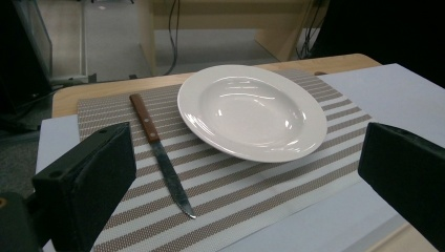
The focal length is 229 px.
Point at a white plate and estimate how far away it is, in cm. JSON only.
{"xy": [252, 110], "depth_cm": 35.9}
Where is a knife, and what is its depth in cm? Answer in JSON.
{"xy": [159, 152], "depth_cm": 27.7}
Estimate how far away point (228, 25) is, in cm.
154.5
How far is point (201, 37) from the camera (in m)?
2.212
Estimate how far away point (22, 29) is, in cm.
102.1
